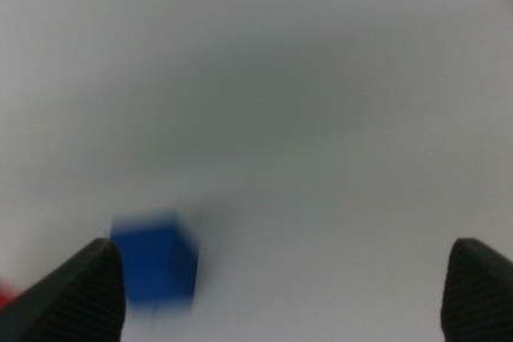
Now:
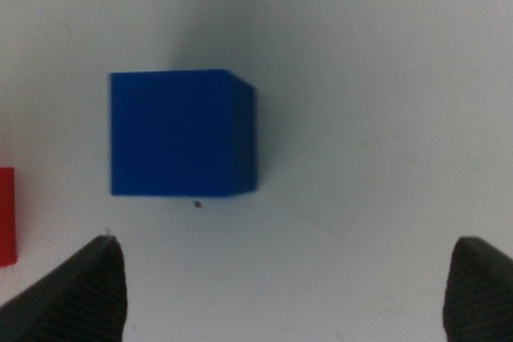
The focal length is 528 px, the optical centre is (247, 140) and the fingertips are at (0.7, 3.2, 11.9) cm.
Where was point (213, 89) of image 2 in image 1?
[166, 239]
